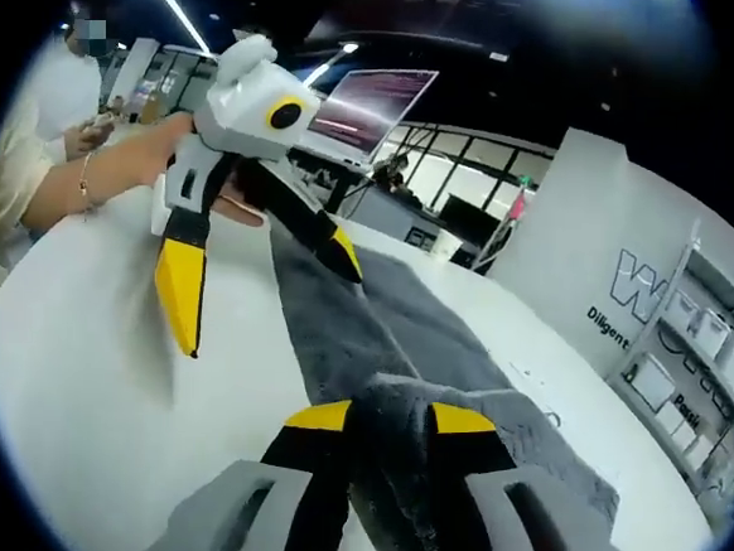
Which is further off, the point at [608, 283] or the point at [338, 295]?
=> point at [608, 283]
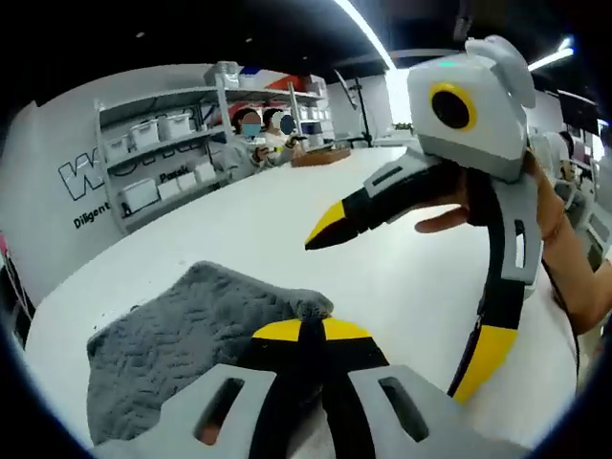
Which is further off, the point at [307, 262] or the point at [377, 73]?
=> point at [377, 73]
